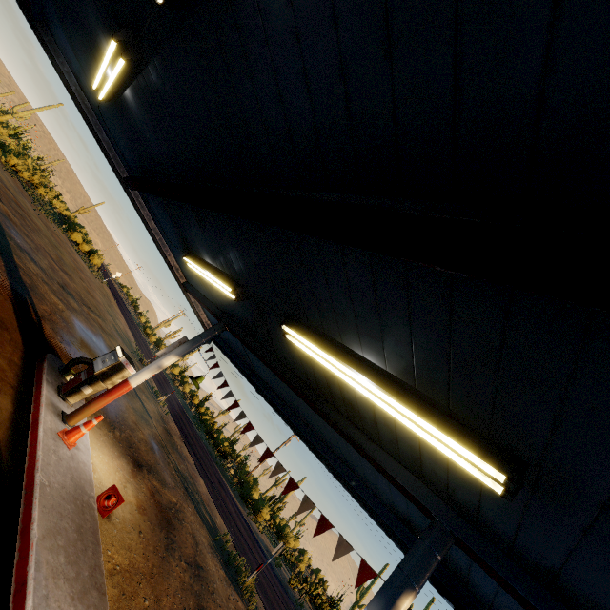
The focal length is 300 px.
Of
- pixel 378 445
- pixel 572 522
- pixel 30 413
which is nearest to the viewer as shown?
pixel 572 522

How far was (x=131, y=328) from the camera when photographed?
35844 millimetres

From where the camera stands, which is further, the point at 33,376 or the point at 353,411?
the point at 33,376

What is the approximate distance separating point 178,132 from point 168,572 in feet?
29.0

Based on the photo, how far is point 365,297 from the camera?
2.68m

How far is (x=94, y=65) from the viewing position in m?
5.55

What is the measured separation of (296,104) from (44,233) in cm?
2828

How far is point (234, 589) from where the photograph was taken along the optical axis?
9750mm

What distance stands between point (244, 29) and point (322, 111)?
2.86 feet

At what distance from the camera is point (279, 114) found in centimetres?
230

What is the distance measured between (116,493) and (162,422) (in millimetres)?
11469

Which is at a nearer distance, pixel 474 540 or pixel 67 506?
pixel 474 540

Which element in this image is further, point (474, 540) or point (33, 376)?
point (33, 376)

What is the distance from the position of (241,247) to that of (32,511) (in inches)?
182

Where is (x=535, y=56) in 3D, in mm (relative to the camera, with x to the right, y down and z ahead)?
(812, -876, 1076)

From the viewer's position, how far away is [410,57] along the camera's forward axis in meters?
1.39

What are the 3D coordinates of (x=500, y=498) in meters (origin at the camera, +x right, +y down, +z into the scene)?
(1.71, 1.69, 2.66)

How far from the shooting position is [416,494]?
3.73 metres

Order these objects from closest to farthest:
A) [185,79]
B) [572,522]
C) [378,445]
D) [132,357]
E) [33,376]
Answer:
[572,522], [185,79], [378,445], [33,376], [132,357]

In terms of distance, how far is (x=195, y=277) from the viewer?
898 centimetres

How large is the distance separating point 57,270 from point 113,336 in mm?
5352

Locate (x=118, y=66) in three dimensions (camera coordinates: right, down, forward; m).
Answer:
(-2.40, -3.07, 3.92)

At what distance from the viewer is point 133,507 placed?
23.9ft
